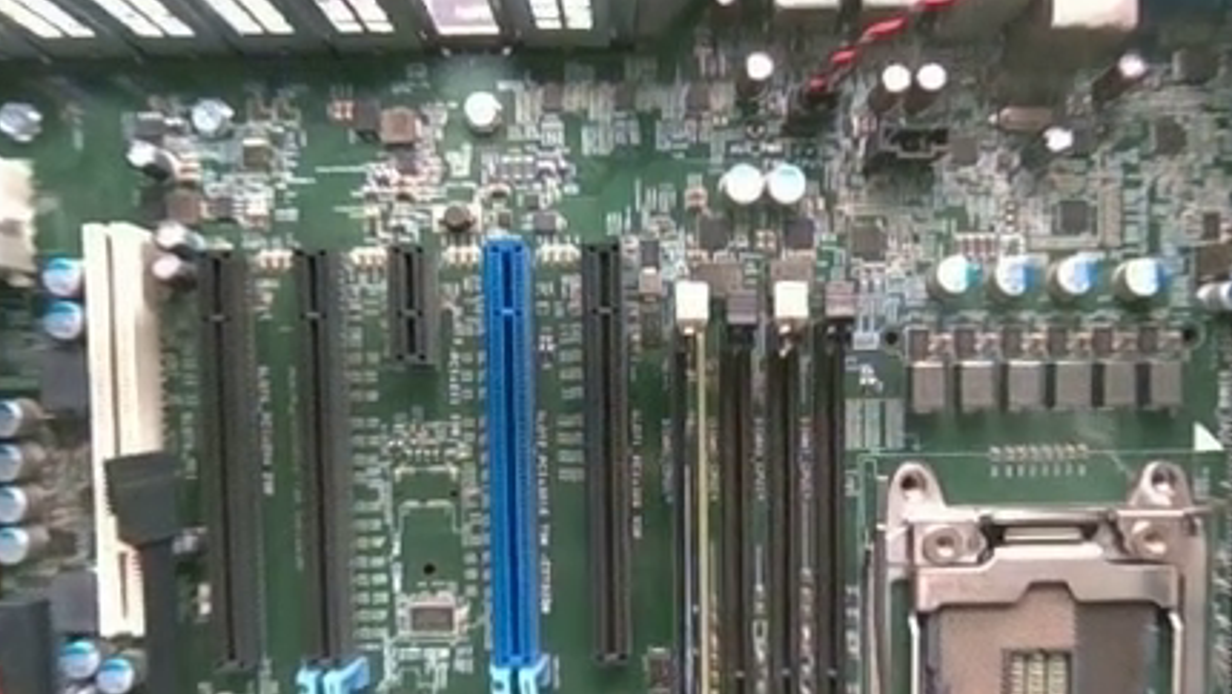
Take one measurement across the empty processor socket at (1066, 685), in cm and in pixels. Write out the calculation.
True size ≈ 7.7 cm
Edge pixels: (866, 685), (1204, 685)
Size in the image = 1204 - 866 = 338 px
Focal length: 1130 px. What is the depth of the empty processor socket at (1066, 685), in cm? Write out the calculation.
Distance from the camera = focal length · true size / size in the image = 1130 · 7.7 / 338 = 25.7 cm
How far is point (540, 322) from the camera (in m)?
0.248
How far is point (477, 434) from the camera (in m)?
0.249
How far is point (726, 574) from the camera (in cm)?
25.0
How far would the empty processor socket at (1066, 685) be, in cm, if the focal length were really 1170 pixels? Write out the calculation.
Distance from the camera = focal length · true size / size in the image = 1170 · 7.7 / 338 = 26.7 cm
